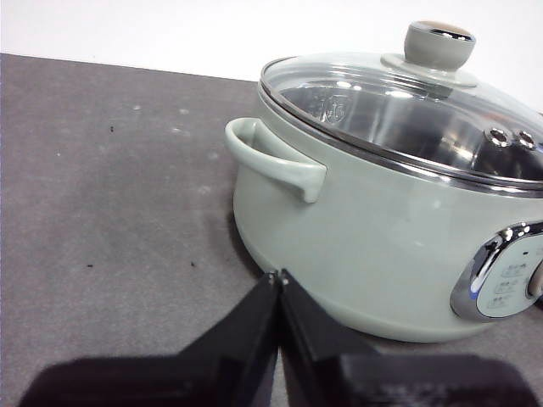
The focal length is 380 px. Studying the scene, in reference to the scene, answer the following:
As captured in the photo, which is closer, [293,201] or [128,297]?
[293,201]

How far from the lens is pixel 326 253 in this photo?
0.816 ft

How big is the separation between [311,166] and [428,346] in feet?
0.561

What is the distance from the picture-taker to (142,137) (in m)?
0.482

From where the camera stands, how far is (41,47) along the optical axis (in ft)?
2.162

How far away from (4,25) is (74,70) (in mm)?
136

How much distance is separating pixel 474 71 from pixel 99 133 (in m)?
0.868

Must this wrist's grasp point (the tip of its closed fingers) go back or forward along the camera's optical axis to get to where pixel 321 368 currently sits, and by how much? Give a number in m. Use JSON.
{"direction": "back", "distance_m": 0.066}

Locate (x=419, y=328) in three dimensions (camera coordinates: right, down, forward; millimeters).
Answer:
(94, 83, 257)

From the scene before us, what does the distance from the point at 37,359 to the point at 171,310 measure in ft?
0.271

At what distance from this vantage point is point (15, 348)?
23.1 centimetres

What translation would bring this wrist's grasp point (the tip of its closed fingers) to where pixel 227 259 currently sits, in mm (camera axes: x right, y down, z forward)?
(-42, 20, 195)

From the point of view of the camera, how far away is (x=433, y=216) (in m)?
0.213

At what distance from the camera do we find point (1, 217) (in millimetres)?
319

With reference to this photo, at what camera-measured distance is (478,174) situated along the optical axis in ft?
0.664

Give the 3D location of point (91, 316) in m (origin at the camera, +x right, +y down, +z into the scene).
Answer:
(-0.124, 0.075, 0.258)

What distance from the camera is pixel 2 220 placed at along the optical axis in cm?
31.7

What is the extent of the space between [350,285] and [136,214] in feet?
0.688

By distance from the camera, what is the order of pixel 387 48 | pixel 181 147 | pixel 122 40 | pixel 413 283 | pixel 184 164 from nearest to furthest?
pixel 413 283 < pixel 184 164 < pixel 181 147 < pixel 122 40 < pixel 387 48

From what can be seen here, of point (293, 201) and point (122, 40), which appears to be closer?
point (293, 201)

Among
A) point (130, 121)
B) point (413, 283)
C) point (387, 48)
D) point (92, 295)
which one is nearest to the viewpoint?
point (413, 283)

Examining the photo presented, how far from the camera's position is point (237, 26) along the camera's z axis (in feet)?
2.403

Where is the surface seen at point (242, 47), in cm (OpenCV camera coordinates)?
(-7.0, -30.7, 75.8)

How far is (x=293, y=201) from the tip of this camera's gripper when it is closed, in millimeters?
118

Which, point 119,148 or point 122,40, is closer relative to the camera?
point 119,148

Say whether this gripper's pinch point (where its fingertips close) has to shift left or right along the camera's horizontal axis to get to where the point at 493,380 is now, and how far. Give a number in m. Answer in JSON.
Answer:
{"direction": "right", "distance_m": 0.029}

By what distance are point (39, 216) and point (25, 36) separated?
48.2 centimetres
